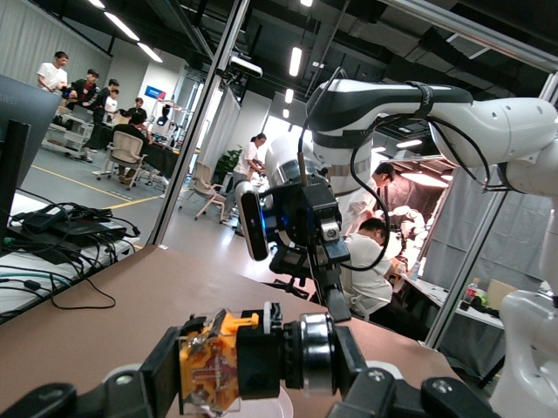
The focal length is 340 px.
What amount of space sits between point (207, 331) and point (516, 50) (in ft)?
5.007

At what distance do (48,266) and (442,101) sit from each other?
979 millimetres

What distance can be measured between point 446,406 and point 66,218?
1210 millimetres

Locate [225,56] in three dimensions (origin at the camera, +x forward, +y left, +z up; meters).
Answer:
(1.193, 0.201, 0.557)

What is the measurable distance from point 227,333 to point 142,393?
43mm

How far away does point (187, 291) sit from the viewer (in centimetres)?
104.1

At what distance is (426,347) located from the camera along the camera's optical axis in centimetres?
134.6

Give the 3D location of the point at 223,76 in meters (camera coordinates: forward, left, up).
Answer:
(1.216, 0.211, 0.494)

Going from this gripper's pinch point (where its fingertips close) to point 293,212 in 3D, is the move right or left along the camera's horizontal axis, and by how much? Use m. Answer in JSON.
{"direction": "right", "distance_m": 0.023}

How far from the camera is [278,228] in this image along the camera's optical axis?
1.311ft

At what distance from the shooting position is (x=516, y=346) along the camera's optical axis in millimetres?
705

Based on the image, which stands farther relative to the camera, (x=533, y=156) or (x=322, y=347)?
(x=533, y=156)

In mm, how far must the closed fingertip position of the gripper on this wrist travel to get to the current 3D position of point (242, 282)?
1164

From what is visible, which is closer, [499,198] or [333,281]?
[333,281]

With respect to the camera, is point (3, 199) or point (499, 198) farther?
point (499, 198)

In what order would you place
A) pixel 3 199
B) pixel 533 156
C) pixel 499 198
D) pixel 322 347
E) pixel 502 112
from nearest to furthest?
pixel 322 347 < pixel 502 112 < pixel 533 156 < pixel 3 199 < pixel 499 198

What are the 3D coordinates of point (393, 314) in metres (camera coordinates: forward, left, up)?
(2.542, -0.842, -0.771)

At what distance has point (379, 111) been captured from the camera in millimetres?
460

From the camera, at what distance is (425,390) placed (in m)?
0.101

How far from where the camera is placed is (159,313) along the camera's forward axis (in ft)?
2.791

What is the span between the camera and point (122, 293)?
88.3cm

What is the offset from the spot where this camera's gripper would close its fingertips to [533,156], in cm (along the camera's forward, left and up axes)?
(37.7, -41.6, 15.4)

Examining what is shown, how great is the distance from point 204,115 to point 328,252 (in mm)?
1023

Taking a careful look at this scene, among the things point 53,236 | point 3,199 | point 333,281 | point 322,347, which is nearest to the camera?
point 322,347

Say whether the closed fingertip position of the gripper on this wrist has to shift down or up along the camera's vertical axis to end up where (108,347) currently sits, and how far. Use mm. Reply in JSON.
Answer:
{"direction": "down", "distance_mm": 203}

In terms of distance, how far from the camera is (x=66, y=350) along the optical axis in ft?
2.003
